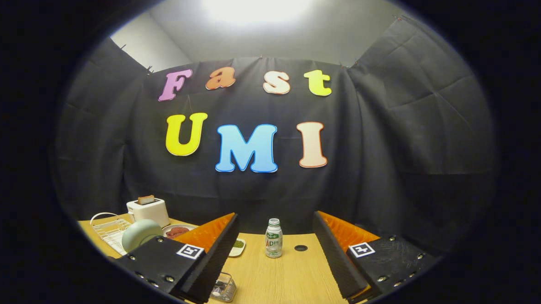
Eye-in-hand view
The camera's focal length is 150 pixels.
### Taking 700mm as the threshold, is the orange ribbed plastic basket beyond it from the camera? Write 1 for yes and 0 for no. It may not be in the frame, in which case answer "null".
null

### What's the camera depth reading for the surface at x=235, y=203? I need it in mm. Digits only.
774

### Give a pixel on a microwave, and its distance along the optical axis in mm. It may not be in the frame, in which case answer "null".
null

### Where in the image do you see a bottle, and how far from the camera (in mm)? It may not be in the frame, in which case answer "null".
x=273, y=238, 418mm

